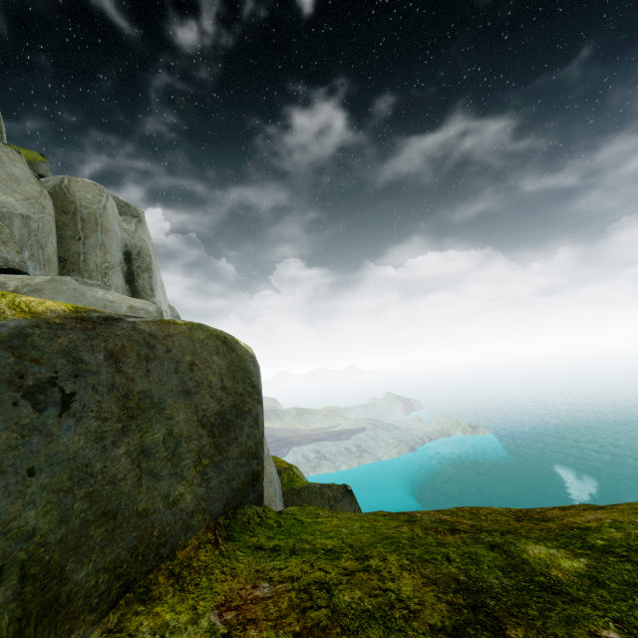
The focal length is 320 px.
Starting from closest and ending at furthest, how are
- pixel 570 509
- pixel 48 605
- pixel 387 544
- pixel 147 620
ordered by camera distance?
pixel 48 605, pixel 147 620, pixel 387 544, pixel 570 509

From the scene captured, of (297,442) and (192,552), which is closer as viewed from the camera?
(192,552)

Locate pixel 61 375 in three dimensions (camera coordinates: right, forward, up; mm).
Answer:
(-985, 1219, -215)

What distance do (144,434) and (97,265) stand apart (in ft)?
36.0

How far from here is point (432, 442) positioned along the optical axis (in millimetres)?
61438

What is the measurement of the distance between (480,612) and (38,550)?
4.69 feet

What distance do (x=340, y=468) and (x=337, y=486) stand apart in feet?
134

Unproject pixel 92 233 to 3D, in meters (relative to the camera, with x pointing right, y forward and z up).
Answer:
(-7.16, 10.08, 2.69)

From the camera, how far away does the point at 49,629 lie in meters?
0.92

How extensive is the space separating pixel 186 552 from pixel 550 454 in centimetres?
9718

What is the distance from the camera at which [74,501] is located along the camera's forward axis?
1.09 meters

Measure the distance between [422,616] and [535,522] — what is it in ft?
5.05

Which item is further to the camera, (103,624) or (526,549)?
(526,549)

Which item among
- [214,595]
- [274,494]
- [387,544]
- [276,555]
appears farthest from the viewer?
[274,494]

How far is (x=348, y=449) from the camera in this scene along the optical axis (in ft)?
182

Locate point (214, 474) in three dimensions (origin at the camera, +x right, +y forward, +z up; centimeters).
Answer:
(-51, 156, -76)

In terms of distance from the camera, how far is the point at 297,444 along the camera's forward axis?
56.8 meters

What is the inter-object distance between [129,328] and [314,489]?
42.9 ft

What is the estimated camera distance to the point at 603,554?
1491mm

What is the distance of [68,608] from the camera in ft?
3.18

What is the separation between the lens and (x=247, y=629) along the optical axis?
965mm

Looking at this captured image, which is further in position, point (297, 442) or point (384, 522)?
point (297, 442)

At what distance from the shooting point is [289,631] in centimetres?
97
